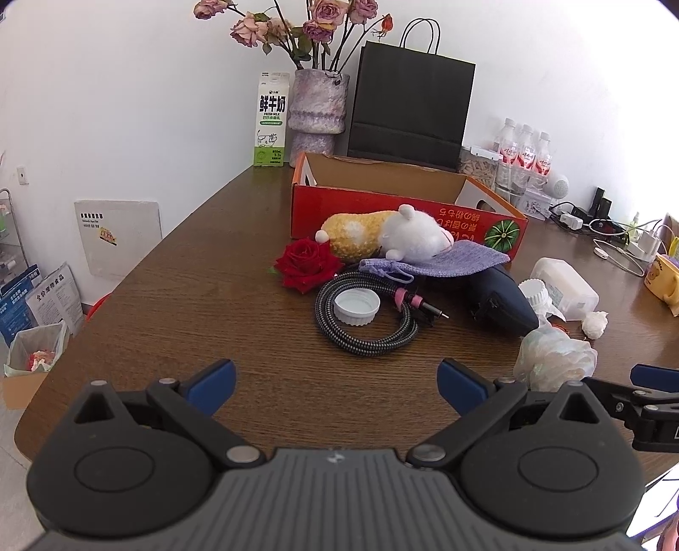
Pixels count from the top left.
For the plush sheep at pixel (382, 235) versus the milk carton at pixel (272, 121), the deeper object is the milk carton.
For the red cardboard box at pixel (382, 200) versus the purple pouch at pixel (437, 263), the deeper object is the red cardboard box.
For the point at (381, 220) versus the point at (546, 173), the deeper object is the point at (546, 173).
